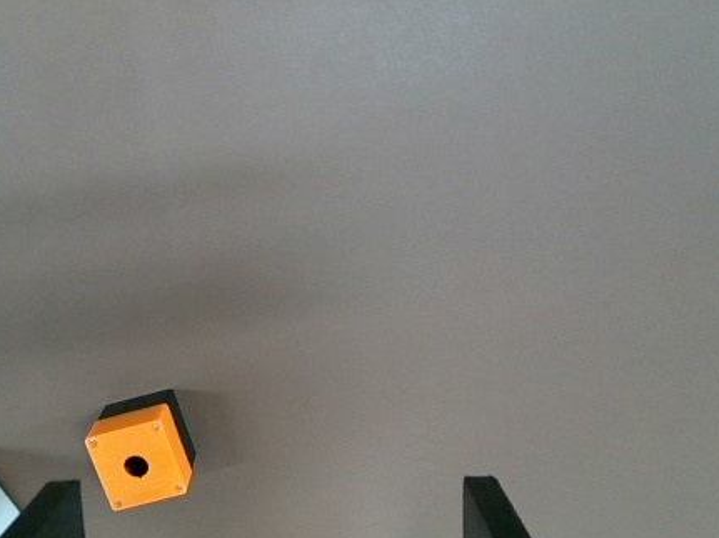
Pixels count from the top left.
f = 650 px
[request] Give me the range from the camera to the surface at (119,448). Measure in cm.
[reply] around 56 cm
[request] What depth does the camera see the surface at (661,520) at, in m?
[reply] around 0.71 m
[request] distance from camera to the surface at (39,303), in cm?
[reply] around 58 cm
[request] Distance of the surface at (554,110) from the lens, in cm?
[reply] around 58 cm
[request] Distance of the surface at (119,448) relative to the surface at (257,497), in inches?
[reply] around 6 in
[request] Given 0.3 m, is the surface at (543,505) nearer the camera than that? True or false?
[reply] false
